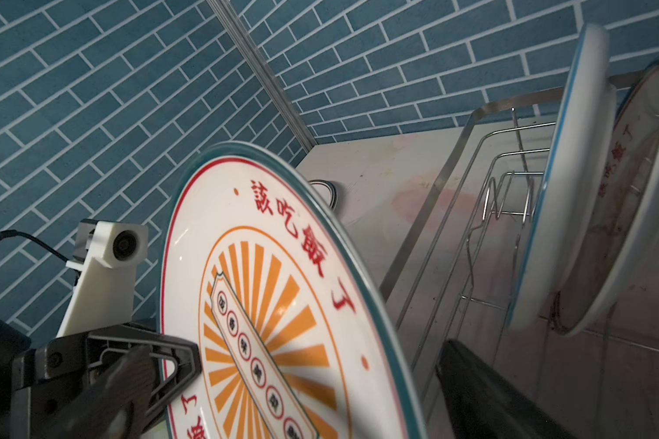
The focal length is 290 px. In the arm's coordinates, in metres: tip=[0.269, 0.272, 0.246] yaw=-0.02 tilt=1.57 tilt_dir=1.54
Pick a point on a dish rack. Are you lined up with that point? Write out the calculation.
Dish rack: pixel (614, 381)
Going straight down, the gripper lands at: (313, 384)
Offset right in the picture: about 0.130 m
Offset up in the picture: about 0.067 m
Picture right, in the arm's axes = (cos(yaw), sin(yaw)) = (cos(-0.02), sin(-0.02)) = (1.000, -0.020)
Picture up, in the arm's axes = (-sin(yaw), cos(yaw)) = (0.020, 1.000)
Move = offset right * picture right + offset up * picture up = 0.130 * (1.000, -0.020) + 0.067 * (0.020, 1.000) = (0.131, 0.064) m
New position = tip + move = (0.269, 0.272) + (0.131, 0.064) = (0.400, 0.336) m
Length of the move = sqrt(0.131^2 + 0.064^2) = 0.146 m
Lined up (within 0.02 m)? 0.146 >= 0.02, so no
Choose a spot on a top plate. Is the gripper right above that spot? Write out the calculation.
Top plate: pixel (585, 114)
Going straight down, the gripper lands at: (313, 384)
Offset right in the picture: about 0.152 m
Offset up in the picture: about 0.080 m
Picture right, in the arm's axes = (cos(yaw), sin(yaw)) = (cos(-0.02), sin(-0.02)) = (1.000, -0.020)
Picture up, in the arm's axes = (-sin(yaw), cos(yaw)) = (0.020, 1.000)
Move = offset right * picture right + offset up * picture up = 0.152 * (1.000, -0.020) + 0.080 * (0.020, 1.000) = (0.154, 0.077) m
New position = tip + move = (0.269, 0.272) + (0.154, 0.077) = (0.423, 0.349) m
Length of the move = sqrt(0.154^2 + 0.077^2) = 0.172 m
Lined up (within 0.02 m)? 0.172 >= 0.02, so no
